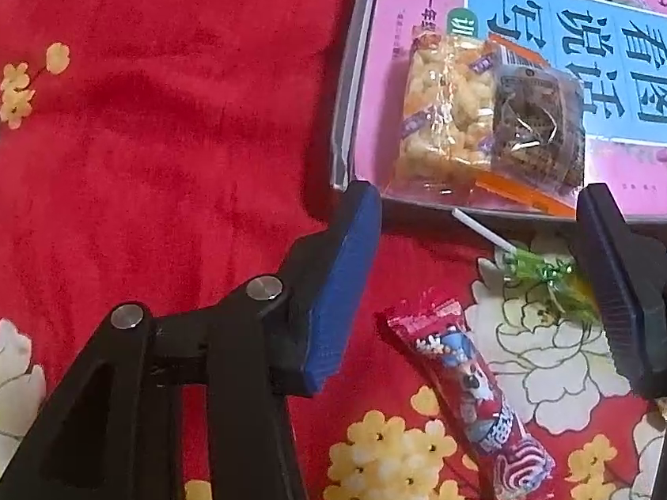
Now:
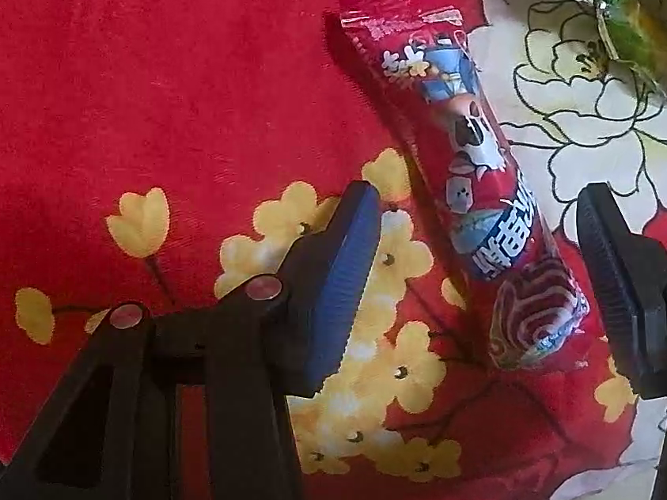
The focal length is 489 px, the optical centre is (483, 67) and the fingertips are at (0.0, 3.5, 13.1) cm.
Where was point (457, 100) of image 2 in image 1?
[462, 365]
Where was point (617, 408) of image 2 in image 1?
out of view
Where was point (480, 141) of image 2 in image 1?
[477, 385]
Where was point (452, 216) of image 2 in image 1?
[465, 423]
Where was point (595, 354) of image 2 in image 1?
[560, 488]
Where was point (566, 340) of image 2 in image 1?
[541, 483]
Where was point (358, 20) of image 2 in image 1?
[398, 321]
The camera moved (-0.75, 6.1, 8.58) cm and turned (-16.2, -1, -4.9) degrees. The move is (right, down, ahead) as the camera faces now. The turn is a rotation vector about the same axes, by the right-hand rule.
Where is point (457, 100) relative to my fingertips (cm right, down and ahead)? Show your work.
In image 1: (462, 365)
Lens distortion: too large to triangulate
Depth by eye ≈ 11.7 cm
Right of the camera = (x - centre x) × depth / focal length = (457 - 483) × 11.7 / 489 = -0.6 cm
Down from the camera = (y - centre y) × depth / focal length = (100 - 67) × 11.7 / 489 = 0.8 cm
From the fingertips = (right, down, depth) - fingertips = (-0.6, 0.8, 11.7) - (0.0, 3.5, 13.1) = (-0.6, -2.7, -1.4) cm
Is that point where the fingertips would close? no
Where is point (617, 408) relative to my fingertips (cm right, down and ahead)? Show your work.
In image 1: out of view, so can't triangulate
Depth by eye ≈ 11.7 cm
Right of the camera ≈ 4.0 cm
Down from the camera ≈ 10.3 cm
From the fingertips = (right, down, depth) - fingertips = (4.0, 10.3, 11.7) - (0.0, 3.5, 13.1) = (4.0, 6.8, -1.4) cm
Is that point where the fingertips would close? no
